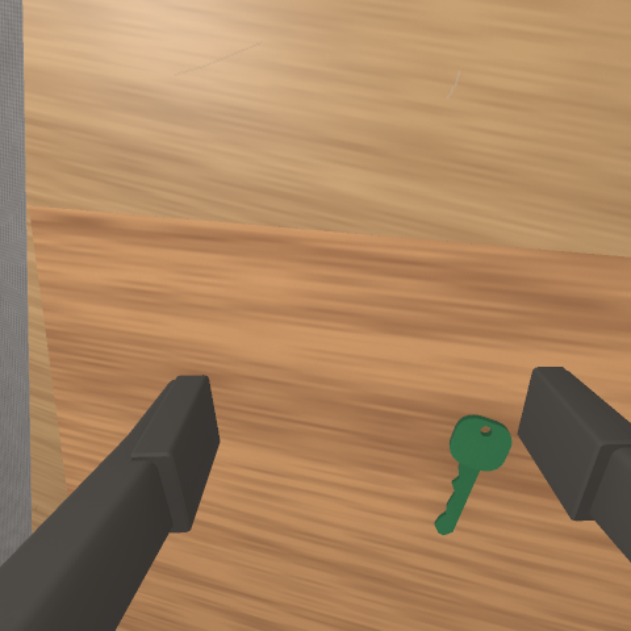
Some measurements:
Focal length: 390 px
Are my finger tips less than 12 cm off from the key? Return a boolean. True
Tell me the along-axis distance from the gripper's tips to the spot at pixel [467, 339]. Approx. 4.1 cm.
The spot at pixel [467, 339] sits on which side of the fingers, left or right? Right.
